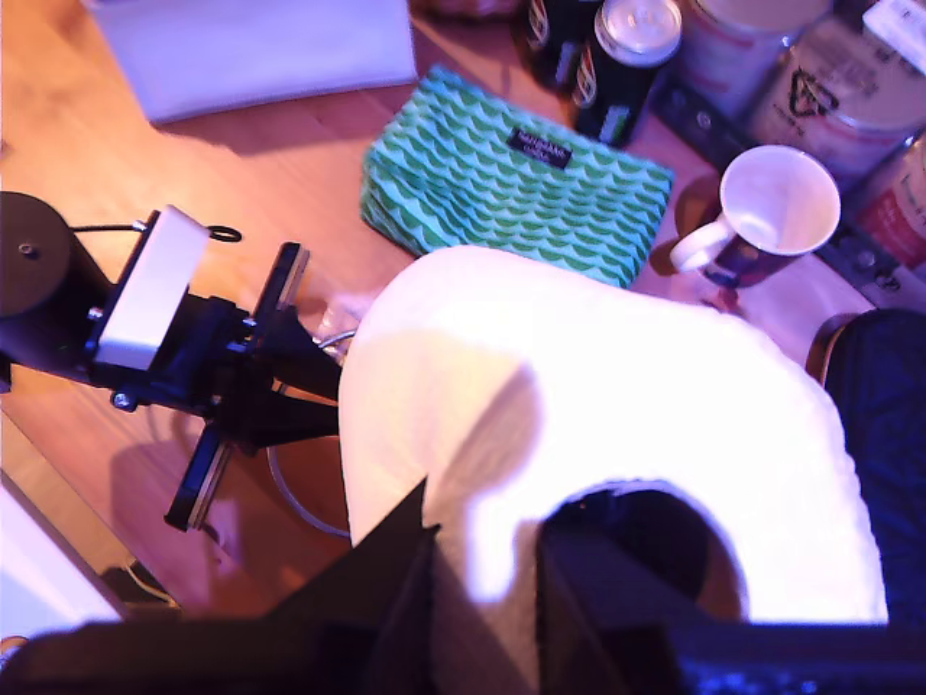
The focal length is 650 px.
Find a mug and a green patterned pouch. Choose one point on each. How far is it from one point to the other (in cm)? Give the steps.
Mug: at (779, 196), depth ≈ 45.9 cm
Green patterned pouch: at (468, 167), depth ≈ 52.5 cm
Difference across the image ≈ 22.1 cm
Depth difference = 52.5 - 45.9 = 6.6 cm
Straight-line distance = sqrt(difference across the image^2 + depth difference^2) = sqrt(22.1^2 + 6.6^2) = 23.1 cm
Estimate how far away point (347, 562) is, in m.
0.093
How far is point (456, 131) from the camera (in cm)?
53.1
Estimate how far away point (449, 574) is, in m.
0.085
